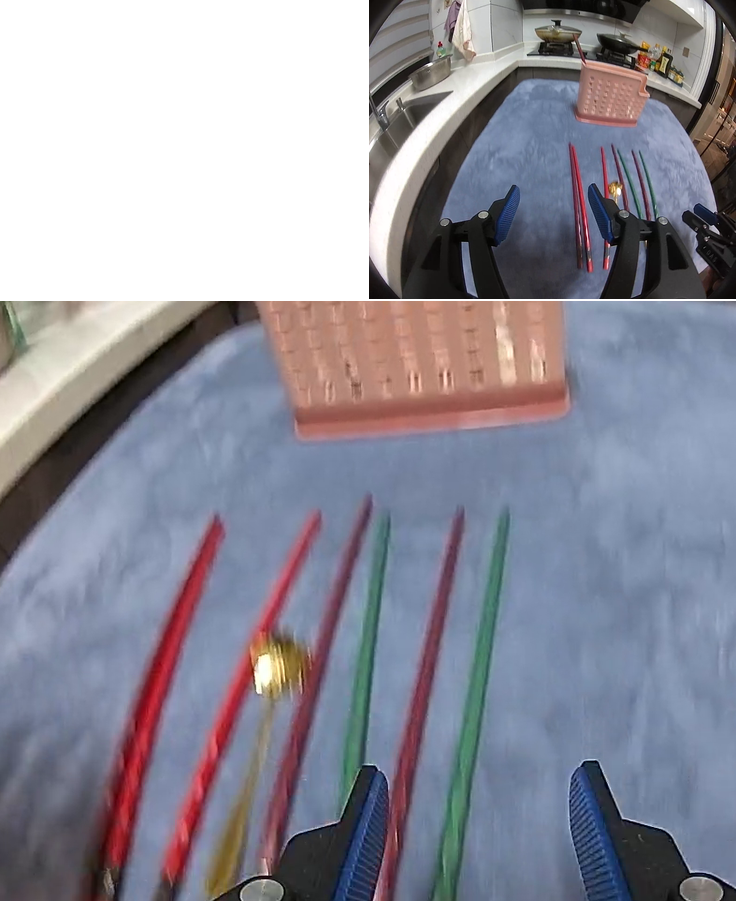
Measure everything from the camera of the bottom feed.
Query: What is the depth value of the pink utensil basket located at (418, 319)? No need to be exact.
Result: Maybe 30 centimetres.
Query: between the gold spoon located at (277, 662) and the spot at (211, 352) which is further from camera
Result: Looks like the spot at (211, 352).
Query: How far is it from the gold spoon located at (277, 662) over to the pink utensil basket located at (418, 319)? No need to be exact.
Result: The distance is about 21 centimetres.
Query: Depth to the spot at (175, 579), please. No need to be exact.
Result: The camera is 32 centimetres from the spot at (175, 579).
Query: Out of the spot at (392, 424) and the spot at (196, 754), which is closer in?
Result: the spot at (196, 754)
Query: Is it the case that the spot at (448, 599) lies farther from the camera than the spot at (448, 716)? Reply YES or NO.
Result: YES
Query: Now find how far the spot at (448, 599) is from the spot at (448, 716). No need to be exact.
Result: It's about 6 centimetres.
